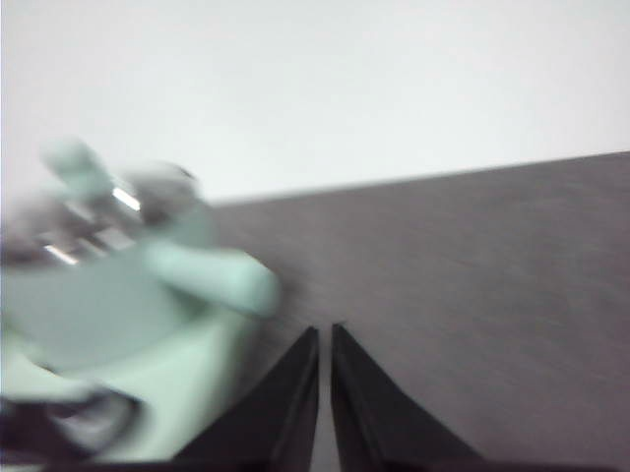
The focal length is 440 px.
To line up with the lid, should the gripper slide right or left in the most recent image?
Left.
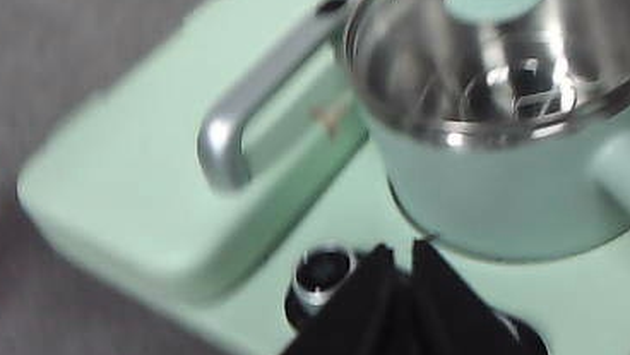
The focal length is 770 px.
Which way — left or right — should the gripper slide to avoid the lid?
Left.
